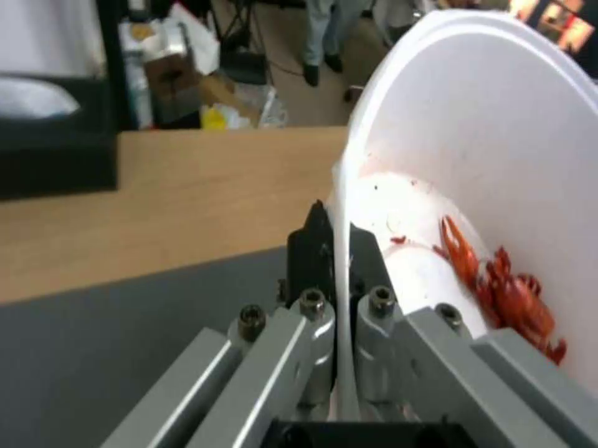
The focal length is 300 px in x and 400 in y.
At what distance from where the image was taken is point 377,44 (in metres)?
2.964

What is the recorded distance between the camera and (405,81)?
7.20 inches

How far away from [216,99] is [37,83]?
54.98 inches

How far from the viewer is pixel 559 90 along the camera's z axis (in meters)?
0.193

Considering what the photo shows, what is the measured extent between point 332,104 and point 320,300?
2335mm

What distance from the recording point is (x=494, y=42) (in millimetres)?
183

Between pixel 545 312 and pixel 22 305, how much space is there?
59.3 centimetres

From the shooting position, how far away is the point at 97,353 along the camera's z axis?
409 mm

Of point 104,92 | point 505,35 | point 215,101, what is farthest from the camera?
point 215,101

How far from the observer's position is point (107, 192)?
20.73 inches

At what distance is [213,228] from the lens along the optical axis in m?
0.549

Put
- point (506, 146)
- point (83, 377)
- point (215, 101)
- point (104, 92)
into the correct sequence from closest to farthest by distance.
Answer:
1. point (506, 146)
2. point (83, 377)
3. point (104, 92)
4. point (215, 101)

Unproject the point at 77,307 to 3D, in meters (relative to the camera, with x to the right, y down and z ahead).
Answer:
(-0.318, 0.089, 0.428)

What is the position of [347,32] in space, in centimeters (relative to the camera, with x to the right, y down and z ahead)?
(37.7, -111.1, 232.3)

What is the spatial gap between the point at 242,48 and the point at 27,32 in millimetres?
1880

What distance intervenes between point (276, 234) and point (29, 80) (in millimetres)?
426

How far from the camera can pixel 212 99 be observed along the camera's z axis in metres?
1.789

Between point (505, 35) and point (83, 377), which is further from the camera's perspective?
point (83, 377)

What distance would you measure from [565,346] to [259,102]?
6.282ft

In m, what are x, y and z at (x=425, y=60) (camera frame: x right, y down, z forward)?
(0.074, -0.073, 0.177)

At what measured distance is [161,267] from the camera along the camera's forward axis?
19.27 inches

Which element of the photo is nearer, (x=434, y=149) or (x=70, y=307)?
(x=434, y=149)
